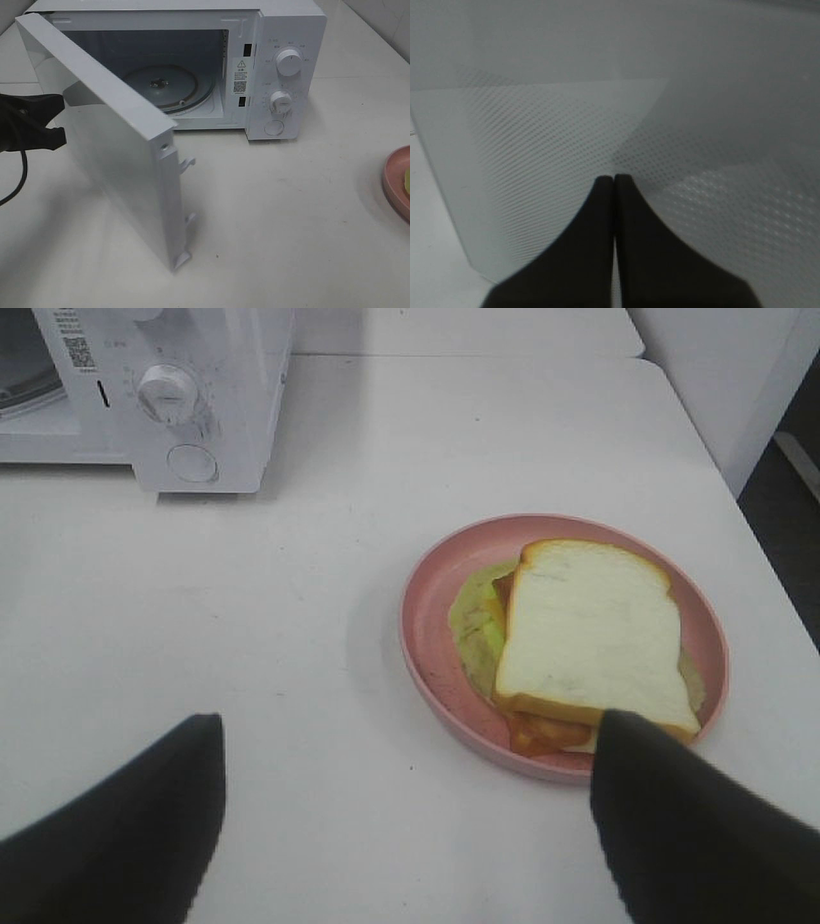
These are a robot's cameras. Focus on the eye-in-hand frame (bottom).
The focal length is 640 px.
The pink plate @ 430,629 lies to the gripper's right.
